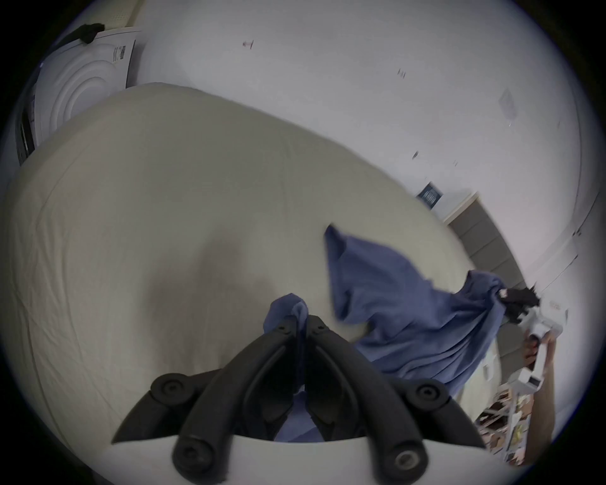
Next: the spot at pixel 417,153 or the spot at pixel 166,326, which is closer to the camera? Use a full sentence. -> Of the spot at pixel 417,153 and the spot at pixel 166,326, the shallower in depth is the spot at pixel 166,326.
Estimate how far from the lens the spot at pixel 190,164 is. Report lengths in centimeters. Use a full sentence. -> The photo places the spot at pixel 190,164 at a depth of 24.1 centimetres.
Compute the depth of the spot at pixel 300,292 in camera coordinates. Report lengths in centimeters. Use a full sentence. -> The estimated depth of the spot at pixel 300,292 from the camera is 21.3 centimetres.
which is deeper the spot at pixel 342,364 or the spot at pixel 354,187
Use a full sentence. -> Ranking the spot at pixel 342,364 and the spot at pixel 354,187 by depth, the farther comes out as the spot at pixel 354,187.
